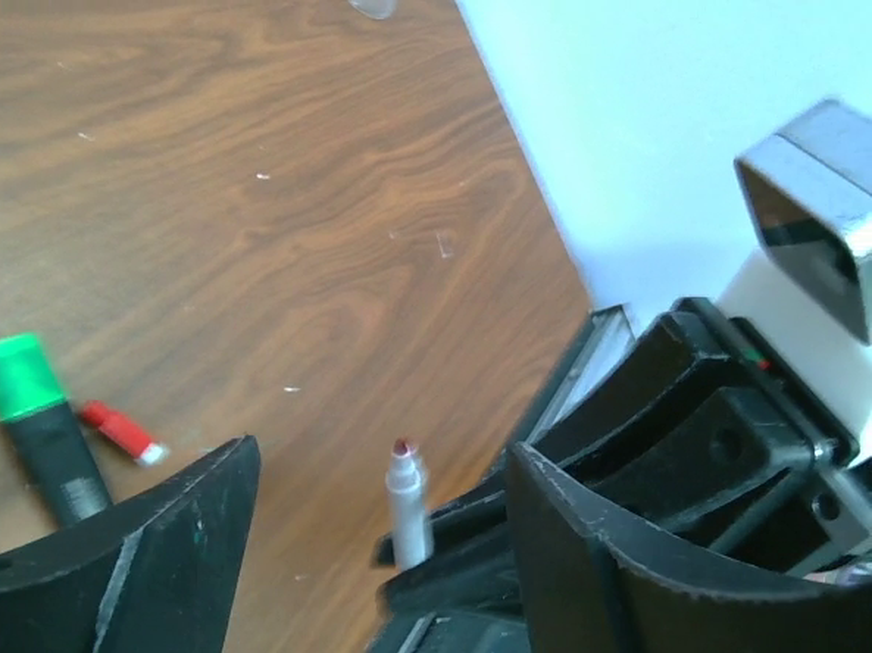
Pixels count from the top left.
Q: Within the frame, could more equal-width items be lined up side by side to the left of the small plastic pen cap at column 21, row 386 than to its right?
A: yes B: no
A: B
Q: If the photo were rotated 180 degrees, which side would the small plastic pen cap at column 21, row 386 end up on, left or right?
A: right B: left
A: A
